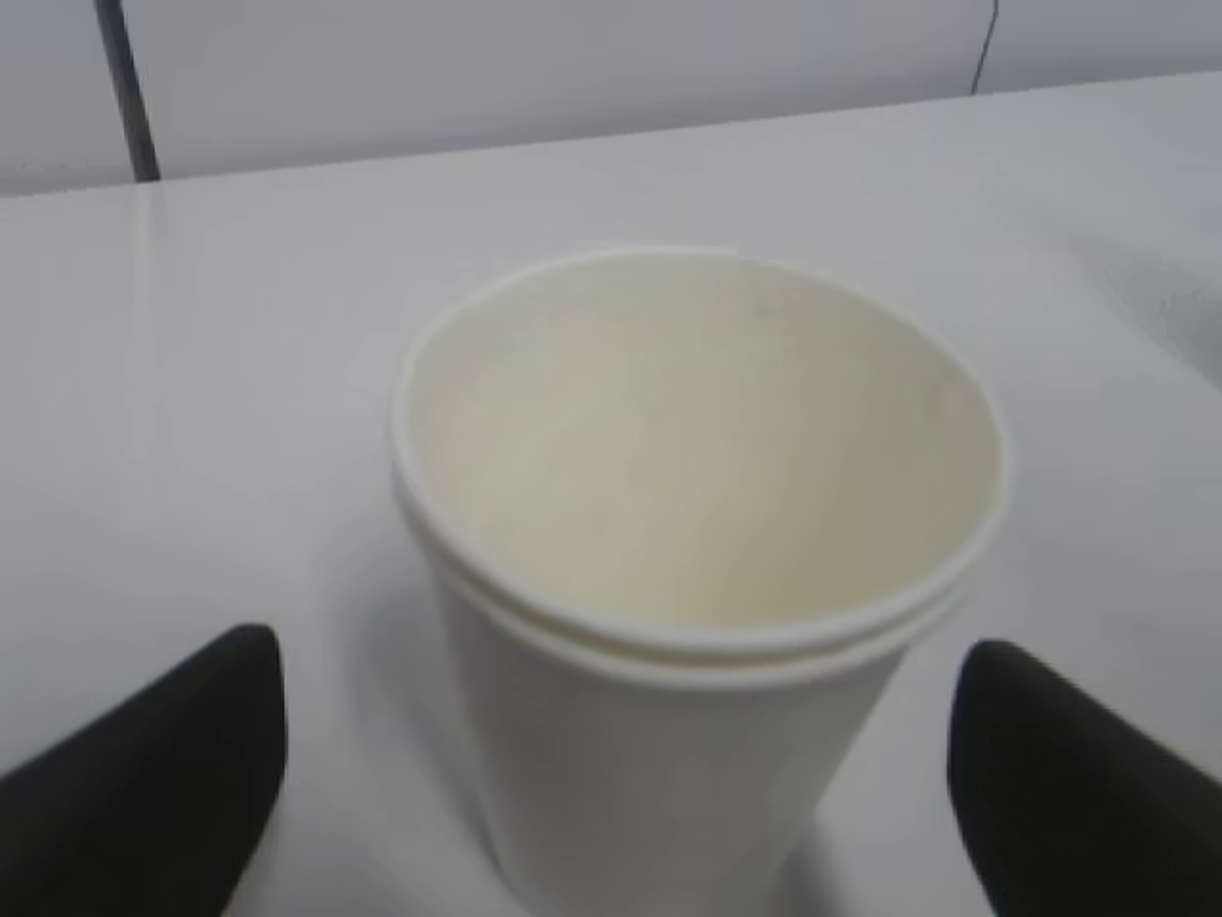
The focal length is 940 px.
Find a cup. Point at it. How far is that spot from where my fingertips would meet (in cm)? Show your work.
Where the fingertips would meet: pixel (629, 674), depth ≈ 12.0 cm
Cup: pixel (697, 478), depth ≈ 15.6 cm
Ahead = object depth − fingertip depth = 15.6 − 12.0 = 3.6 cm
Right of the fingertips ≈ 1.2 cm
Down from the fingertips ≈ -2.3 cm
Distance = √(ahead² + right² + down²) = √(3.6² + 1.2² + (-2.3)²) = 4.4 cm
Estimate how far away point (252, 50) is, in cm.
33.2
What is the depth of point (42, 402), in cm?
23.1
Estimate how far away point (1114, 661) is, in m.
0.190
